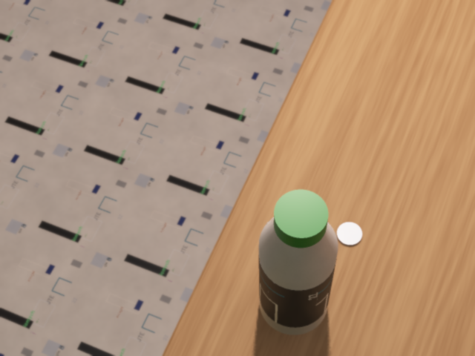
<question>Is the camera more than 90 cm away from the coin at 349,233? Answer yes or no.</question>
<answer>no</answer>
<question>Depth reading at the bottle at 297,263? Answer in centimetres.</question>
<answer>48.0 cm</answer>
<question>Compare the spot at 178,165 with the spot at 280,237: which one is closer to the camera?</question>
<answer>the spot at 280,237</answer>
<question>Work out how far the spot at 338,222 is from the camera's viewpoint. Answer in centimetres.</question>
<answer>61.1 cm</answer>
